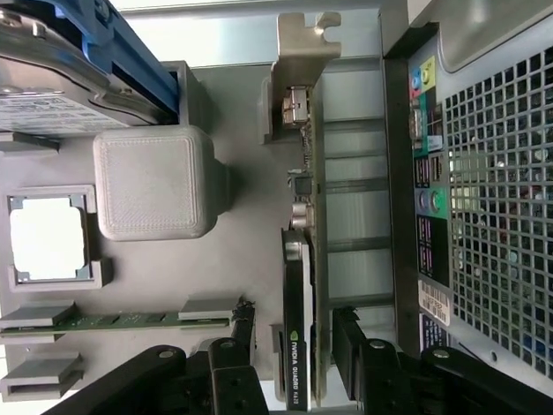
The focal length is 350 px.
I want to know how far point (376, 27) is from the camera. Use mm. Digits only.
226
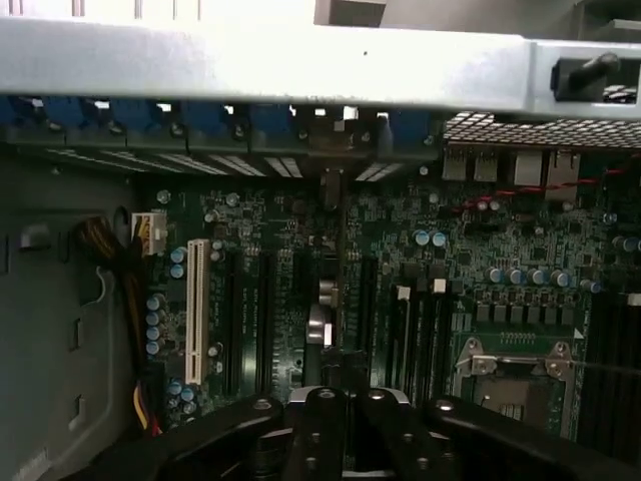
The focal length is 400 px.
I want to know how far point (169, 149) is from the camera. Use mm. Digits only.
132
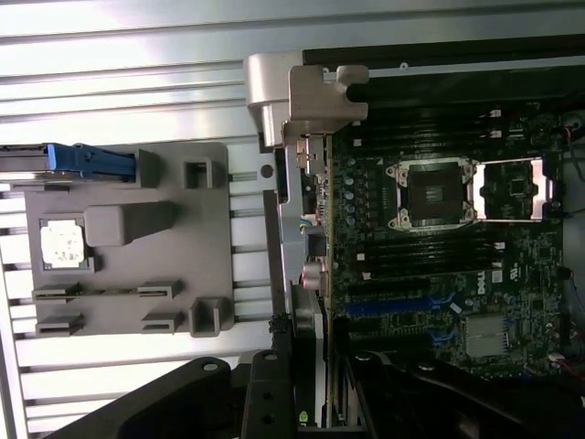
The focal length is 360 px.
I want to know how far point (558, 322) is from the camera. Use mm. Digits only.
398
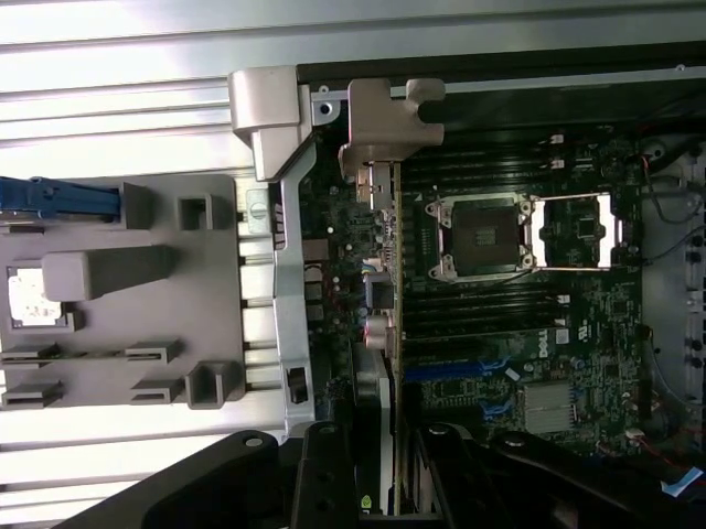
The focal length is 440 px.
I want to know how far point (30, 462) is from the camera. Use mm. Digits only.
407
